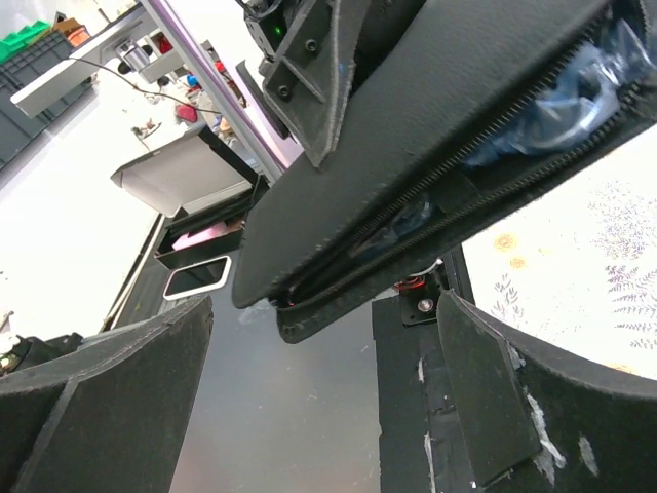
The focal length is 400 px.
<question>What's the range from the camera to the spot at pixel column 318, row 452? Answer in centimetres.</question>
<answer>~46.9 centimetres</answer>
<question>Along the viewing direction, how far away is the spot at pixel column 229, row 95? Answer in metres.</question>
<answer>~0.699 metres</answer>
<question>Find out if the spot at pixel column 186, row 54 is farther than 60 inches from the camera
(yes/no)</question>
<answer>No</answer>
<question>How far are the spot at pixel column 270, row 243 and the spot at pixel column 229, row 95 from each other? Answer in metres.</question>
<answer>~0.584 metres</answer>
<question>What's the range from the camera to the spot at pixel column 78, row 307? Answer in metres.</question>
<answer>~2.185 metres</answer>
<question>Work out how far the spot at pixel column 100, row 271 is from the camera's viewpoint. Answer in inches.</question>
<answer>~92.8 inches</answer>
